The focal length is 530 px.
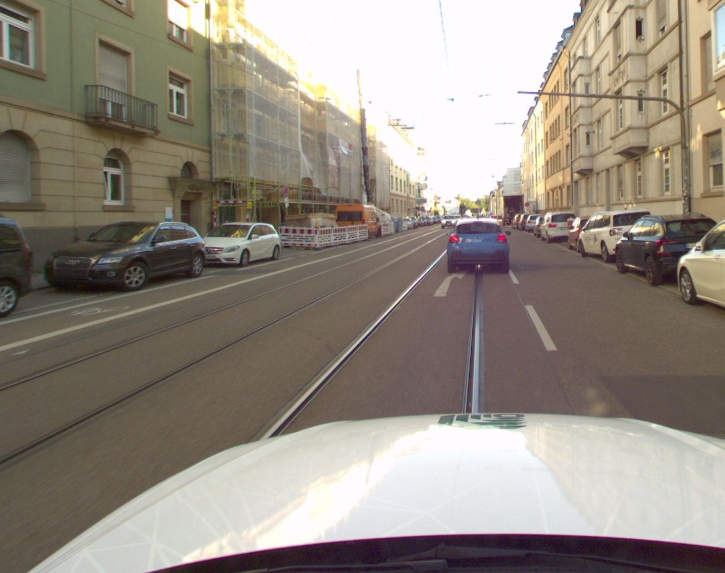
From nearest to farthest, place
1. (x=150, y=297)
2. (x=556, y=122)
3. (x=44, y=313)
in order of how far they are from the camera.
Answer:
(x=44, y=313) → (x=150, y=297) → (x=556, y=122)

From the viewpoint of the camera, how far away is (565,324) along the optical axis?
7135mm

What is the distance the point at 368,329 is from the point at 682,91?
54.1ft

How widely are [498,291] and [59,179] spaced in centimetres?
1371

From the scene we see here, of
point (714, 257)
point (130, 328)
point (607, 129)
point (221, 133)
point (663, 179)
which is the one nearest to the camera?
point (714, 257)

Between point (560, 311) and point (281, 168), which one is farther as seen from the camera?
point (281, 168)

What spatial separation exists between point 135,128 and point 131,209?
2.79 metres

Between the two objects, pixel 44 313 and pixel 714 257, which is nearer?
pixel 714 257

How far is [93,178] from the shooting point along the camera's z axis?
18702 mm

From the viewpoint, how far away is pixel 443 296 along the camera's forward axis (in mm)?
10084

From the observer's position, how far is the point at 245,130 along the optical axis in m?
24.8

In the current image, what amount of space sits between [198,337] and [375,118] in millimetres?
47757

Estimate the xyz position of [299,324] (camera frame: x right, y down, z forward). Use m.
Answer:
(-0.82, 0.52, 8.19)

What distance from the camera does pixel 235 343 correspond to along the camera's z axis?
23.9 feet

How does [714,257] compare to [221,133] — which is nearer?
[714,257]

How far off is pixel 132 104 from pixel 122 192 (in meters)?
3.11

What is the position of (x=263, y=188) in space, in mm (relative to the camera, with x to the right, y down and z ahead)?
(-4516, -4762, 26760)

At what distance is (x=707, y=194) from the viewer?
15.2 m

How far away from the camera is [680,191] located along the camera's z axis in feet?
58.1

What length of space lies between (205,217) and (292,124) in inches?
324

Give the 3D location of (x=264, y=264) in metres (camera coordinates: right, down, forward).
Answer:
(-3.32, -0.87, 20.54)

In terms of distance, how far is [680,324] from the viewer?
22.3ft

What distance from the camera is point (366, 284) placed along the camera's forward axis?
498 inches
